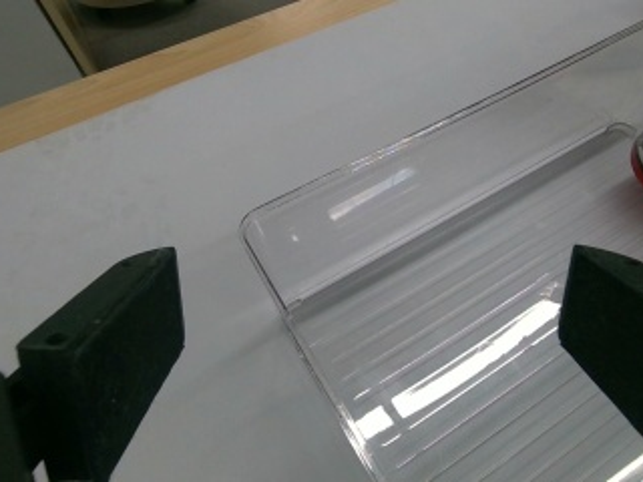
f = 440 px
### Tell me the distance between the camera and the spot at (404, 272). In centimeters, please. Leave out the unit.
23.4

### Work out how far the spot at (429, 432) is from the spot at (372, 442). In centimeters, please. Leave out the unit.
2.5

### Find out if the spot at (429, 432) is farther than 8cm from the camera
Yes

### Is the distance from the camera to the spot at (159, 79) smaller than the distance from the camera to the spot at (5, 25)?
Yes

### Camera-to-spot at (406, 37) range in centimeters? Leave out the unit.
36.0

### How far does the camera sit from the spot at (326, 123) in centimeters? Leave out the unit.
30.7

